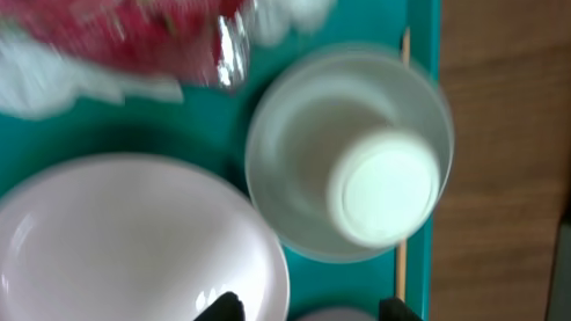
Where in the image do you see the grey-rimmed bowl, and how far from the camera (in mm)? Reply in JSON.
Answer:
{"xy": [287, 154], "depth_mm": 201}

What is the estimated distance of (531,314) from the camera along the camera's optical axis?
1.038ft

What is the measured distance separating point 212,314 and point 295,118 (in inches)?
5.23

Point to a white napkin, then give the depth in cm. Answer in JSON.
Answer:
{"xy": [9, 67], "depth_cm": 20.3}

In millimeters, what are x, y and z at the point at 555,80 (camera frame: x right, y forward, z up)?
(196, 261, 58)

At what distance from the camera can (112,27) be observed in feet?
0.62

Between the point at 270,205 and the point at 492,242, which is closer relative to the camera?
the point at 270,205

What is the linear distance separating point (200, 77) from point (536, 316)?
0.35 m

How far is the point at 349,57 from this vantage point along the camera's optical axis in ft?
0.62

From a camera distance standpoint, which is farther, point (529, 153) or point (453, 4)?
point (529, 153)

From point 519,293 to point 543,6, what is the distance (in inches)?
9.10

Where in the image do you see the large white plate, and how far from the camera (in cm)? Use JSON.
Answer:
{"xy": [114, 270], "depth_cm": 24.3}

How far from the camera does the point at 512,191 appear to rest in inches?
11.00

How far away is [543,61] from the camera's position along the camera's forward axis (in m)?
0.26

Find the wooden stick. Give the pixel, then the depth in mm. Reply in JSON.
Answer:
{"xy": [400, 264], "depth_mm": 278}

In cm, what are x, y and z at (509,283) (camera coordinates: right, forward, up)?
(19.1, 30.3, -10.5)

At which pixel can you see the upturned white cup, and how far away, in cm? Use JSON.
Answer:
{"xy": [386, 189], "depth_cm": 16.5}

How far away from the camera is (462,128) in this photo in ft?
0.85

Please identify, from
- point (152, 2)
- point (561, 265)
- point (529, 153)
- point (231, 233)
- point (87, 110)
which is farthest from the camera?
point (561, 265)

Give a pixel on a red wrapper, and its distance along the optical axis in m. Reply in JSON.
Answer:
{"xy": [102, 15], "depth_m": 0.188}

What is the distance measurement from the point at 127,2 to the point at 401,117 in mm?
149

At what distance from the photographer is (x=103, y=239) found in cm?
23.6

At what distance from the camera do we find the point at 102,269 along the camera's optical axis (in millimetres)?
242
